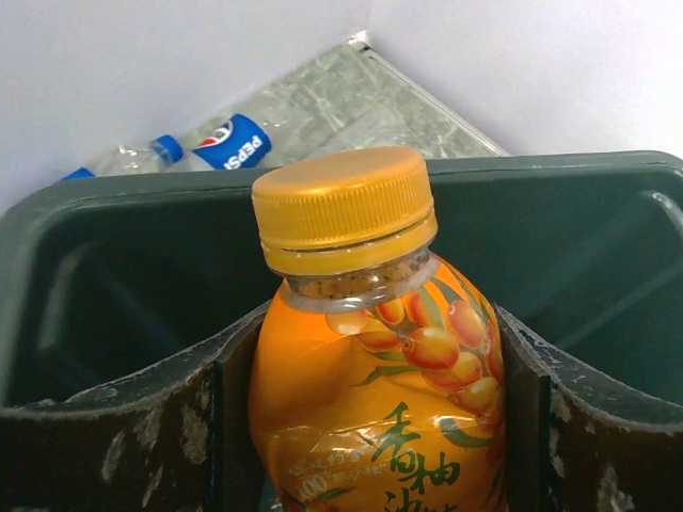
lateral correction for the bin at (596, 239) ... right
